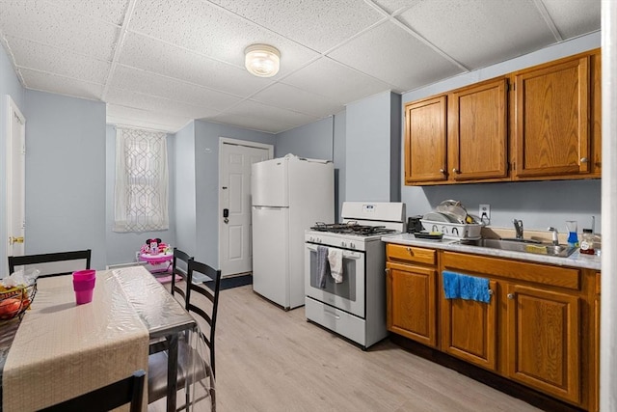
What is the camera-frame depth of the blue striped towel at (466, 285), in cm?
197.9
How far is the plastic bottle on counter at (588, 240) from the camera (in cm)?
170.7
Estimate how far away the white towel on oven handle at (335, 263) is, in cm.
253.7
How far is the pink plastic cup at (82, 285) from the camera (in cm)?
132.7
